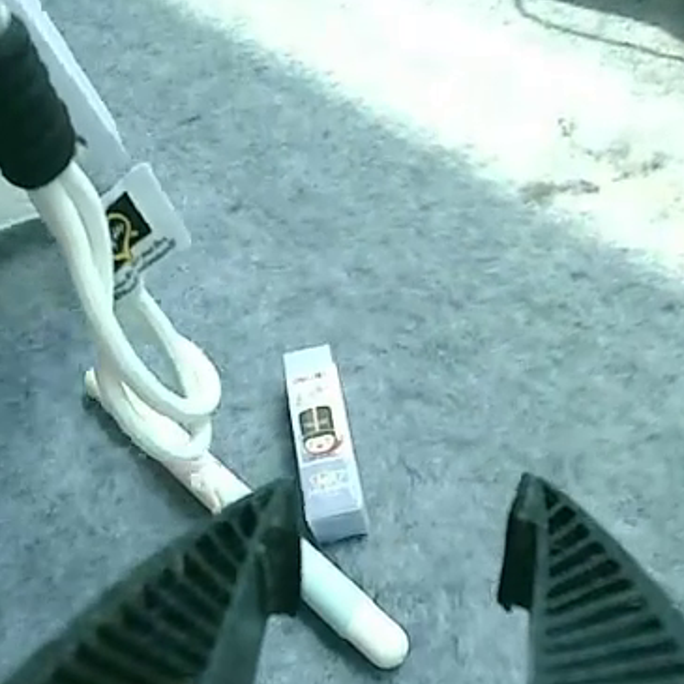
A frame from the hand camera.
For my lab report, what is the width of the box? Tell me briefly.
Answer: Looks like 1.7 cm.
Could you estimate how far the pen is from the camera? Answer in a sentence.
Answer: The pen sits about 23.0 cm away.
